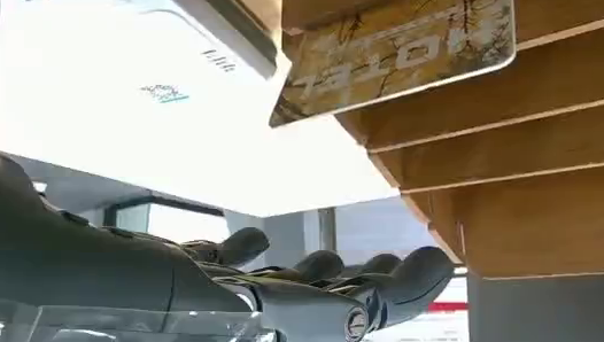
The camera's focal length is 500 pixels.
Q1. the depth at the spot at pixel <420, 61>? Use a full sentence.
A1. In this image, the depth of the spot at pixel <420, 61> is roughly 9.6 cm.

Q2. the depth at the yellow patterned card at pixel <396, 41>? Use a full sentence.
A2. In this image, the depth of the yellow patterned card at pixel <396, 41> is roughly 10.6 cm.

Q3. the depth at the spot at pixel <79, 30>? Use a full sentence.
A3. In this image, the depth of the spot at pixel <79, 30> is roughly 22.9 cm.

